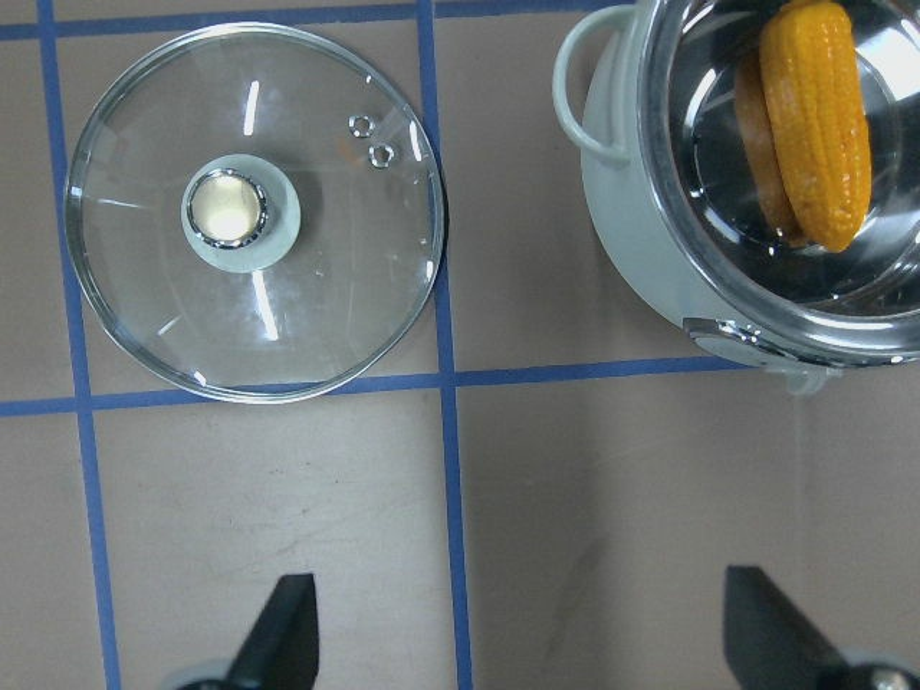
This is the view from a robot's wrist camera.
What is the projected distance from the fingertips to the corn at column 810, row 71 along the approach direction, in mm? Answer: around 205 mm
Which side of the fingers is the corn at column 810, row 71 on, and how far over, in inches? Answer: right 6.6 in
